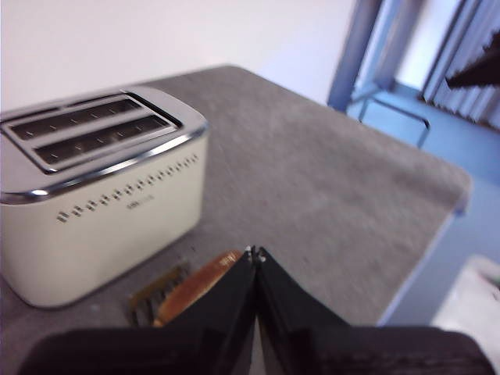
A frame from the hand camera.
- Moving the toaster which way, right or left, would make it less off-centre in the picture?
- right
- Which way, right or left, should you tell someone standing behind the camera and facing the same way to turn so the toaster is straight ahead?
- left
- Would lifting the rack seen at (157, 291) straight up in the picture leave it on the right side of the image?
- no
